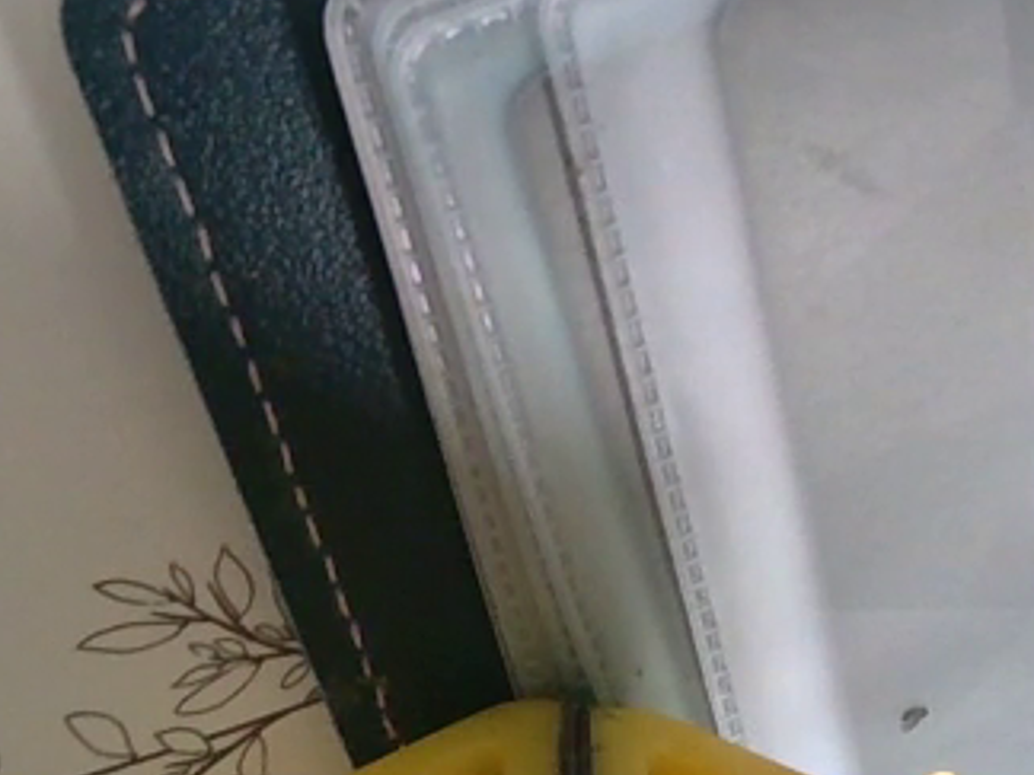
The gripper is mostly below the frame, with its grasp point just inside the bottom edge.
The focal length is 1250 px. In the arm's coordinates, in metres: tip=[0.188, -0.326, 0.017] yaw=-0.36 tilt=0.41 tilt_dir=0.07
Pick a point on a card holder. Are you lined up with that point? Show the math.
Card holder: pixel (196, 23)
Spot straight below the gripper: (552, 735)
Error right in the picture ~ -0.022 m
Error up in the picture ~ 0.056 m
Picture right, in the arm's axes = (cos(yaw), sin(yaw)) = (cos(-0.36), sin(-0.36)) = (0.936, -0.352)
Picture up, in the arm's axes = (-sin(yaw), cos(yaw)) = (0.352, 0.936)
Move = error right * picture right + error up * picture up = -0.022 * (0.936, -0.352) + 0.056 * (0.352, 0.936) = (-0.001, 0.060) m
Goal = tip + move = (0.188, -0.326) + (-0.001, 0.060) = (0.187, -0.266) m
Length of the move = sqrt((-0.001)**2 + 0.060**2) = 0.060 m
Lined up (within 0.02 m)? 0.060 >= 0.02, so no
